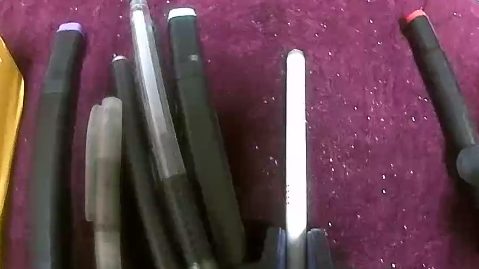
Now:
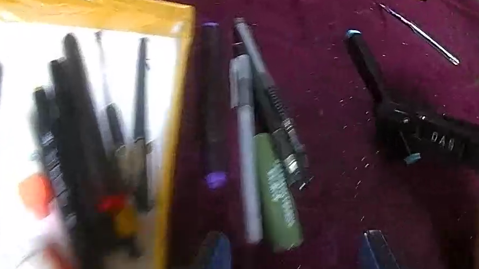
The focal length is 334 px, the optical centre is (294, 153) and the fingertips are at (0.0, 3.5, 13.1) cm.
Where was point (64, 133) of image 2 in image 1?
out of view
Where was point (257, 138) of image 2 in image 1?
out of view
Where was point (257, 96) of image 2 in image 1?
[136, 198]
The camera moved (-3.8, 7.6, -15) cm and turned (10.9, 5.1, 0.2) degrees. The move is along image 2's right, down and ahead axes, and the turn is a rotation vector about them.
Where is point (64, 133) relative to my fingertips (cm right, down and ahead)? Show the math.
In image 1: out of view, so can't triangulate
Depth by eye ≈ 16.6 cm
Right of the camera ≈ -13.8 cm
Down from the camera ≈ -1.2 cm
Offset = (right, down, depth) − fingertips = (-13.8, -1.2, 16.6) − (0.0, 3.5, 13.1) = (-13.8, -4.7, 3.5) cm
Between the fingers? no
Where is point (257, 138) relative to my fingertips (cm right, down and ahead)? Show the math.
In image 1: out of view, so can't triangulate
Depth by eye ≈ 22.8 cm
Right of the camera = (x − centre x) × depth / focal length = (257 − 294) × 22.8 / 334 = -2.5 cm
Down from the camera = (y − centre y) × depth / focal length = (138 − 153) × 22.8 / 334 = -1.0 cm
Offset = (right, down, depth) − fingertips = (-2.5, -1.0, 22.8) − (0.0, 3.5, 13.1) = (-2.5, -4.5, 9.7) cm
Between the fingers? no
